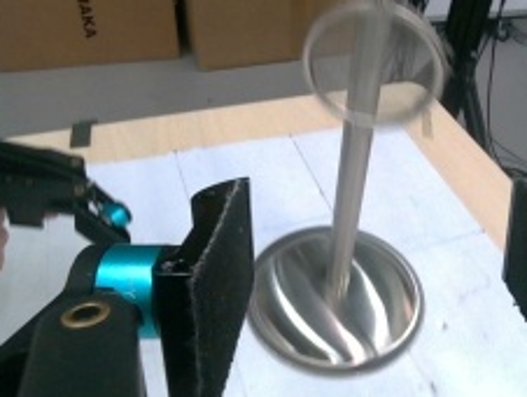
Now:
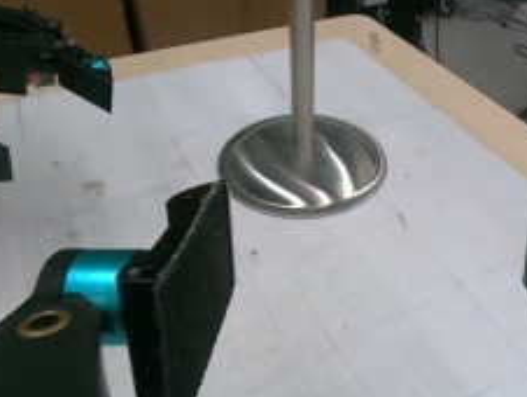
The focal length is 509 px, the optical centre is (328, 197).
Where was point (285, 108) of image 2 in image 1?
[324, 216]
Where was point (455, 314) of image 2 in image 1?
out of view
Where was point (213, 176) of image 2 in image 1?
hidden
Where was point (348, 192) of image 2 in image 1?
[380, 348]
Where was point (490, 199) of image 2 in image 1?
out of view
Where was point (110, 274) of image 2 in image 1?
on the gripper
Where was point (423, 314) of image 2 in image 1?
out of view
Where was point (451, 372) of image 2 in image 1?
out of view
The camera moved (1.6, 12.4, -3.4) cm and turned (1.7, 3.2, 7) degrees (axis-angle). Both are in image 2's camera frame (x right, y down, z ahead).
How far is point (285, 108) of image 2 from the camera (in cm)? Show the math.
In image 1: (324, 216)
Lens distortion: small
Corrected for the turn = (324, 216) rotated by (-1.7, -3.2, -7) degrees = (299, 233)
Shift in y = 233 - 108 = 125 px
Pixels from centre = 233 - 197 = 36 px
Depth = (focal length * move down - pixels from centre * move ahead) / shift = (509 * 12.4 - 36 * (-3.4)) / 125 = (6311.6 - (-122.4)) / 125 = 6434 / 125 = 51.5 cm
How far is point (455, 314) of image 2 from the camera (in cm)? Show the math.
In image 1: out of view, so can't triangulate
Depth by eye ~ 33.0 cm
